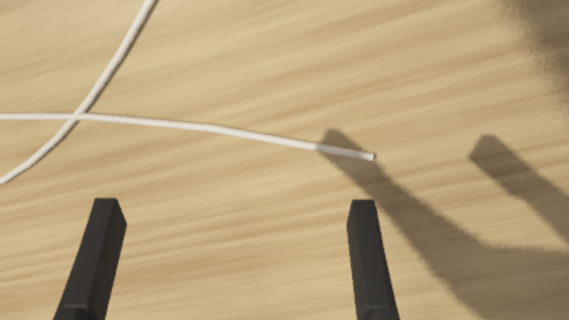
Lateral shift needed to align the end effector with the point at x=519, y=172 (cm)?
Probably 12 cm right.

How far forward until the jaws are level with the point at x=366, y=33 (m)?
Roughly 0.09 m.

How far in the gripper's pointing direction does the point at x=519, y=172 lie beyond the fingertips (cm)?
The point at x=519, y=172 is 6 cm ahead.

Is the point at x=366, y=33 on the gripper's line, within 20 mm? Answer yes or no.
no

